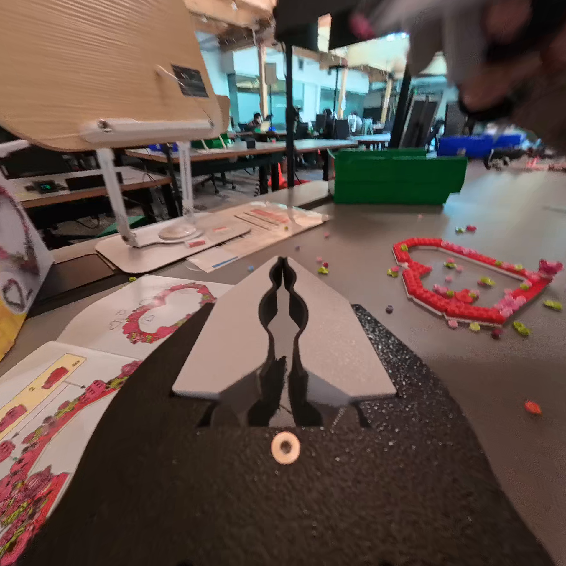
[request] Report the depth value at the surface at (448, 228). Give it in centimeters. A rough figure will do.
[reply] About 45 cm.
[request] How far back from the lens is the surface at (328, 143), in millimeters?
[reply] 2732 mm or so.
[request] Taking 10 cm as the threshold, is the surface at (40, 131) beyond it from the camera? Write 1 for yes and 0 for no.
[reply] 1
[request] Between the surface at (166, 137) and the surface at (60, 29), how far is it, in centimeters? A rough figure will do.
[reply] Straight line: 12 cm.
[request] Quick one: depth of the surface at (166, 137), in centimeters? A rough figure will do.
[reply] Looks like 33 cm.
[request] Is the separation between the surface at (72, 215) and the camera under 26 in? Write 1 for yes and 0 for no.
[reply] 0
